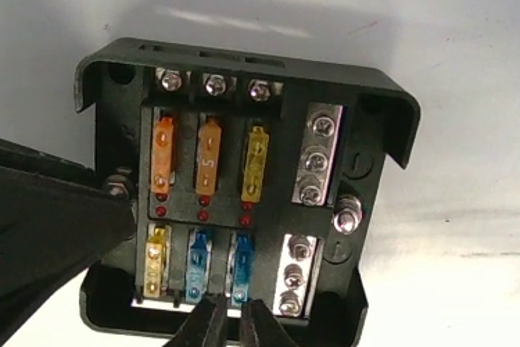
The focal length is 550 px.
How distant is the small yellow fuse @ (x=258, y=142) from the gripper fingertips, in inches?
1.8 in
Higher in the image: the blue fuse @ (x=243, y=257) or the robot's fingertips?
the blue fuse @ (x=243, y=257)
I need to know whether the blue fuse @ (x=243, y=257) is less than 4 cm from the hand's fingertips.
yes
